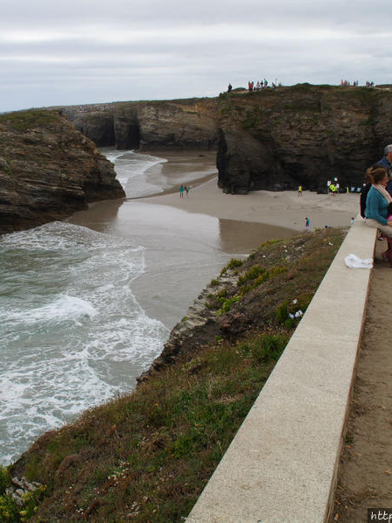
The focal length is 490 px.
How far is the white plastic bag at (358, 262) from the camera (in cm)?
649.6
